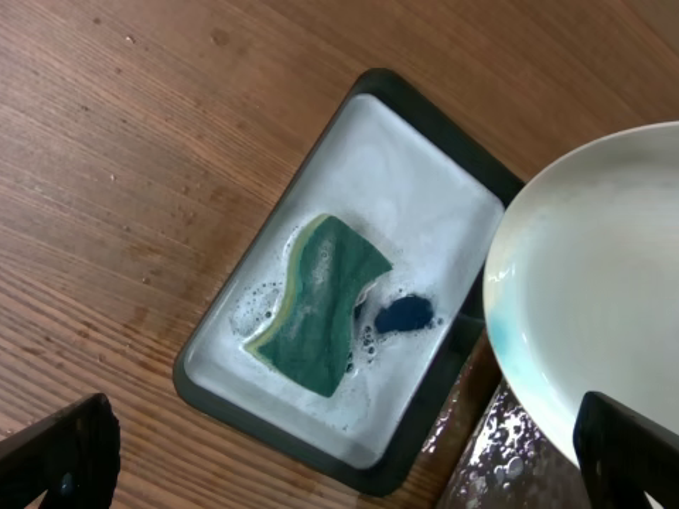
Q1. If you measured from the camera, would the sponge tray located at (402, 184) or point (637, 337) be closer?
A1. Point (637, 337) is nearer.

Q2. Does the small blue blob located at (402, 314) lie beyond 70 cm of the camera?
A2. No.

